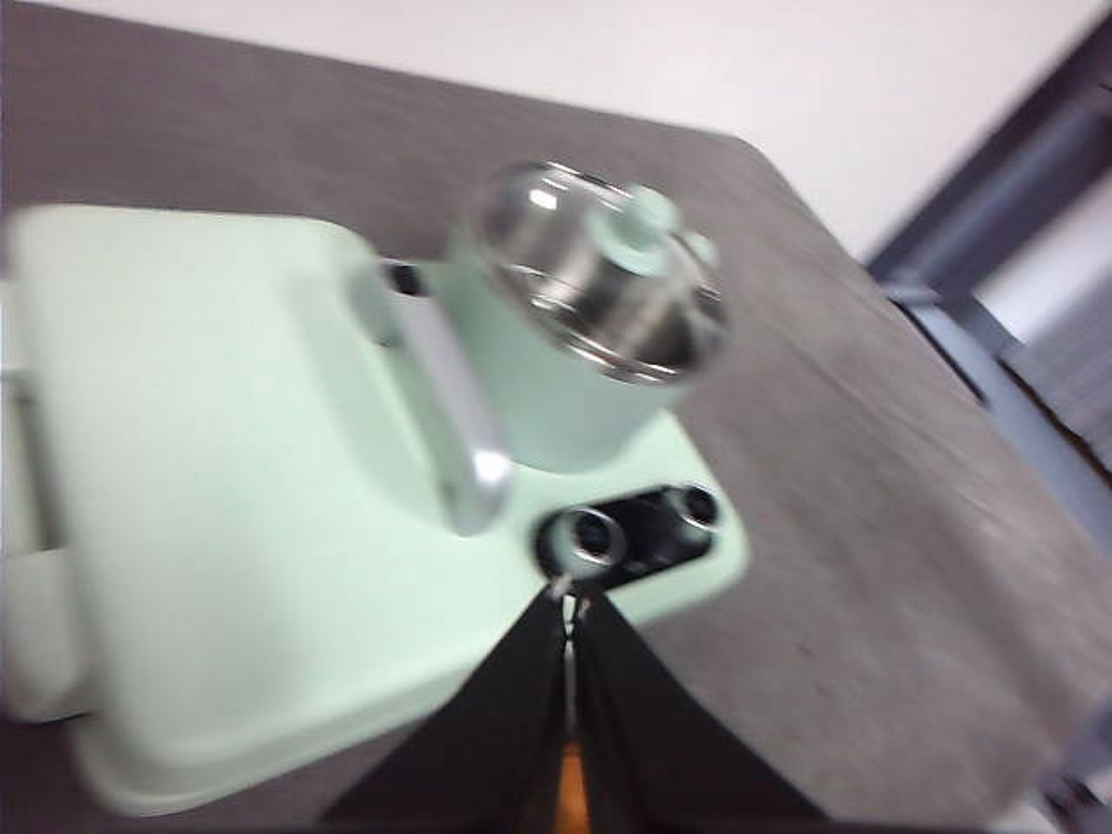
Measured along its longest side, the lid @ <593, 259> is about 15.2 cm.
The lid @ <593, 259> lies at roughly 43.6 cm from the camera.
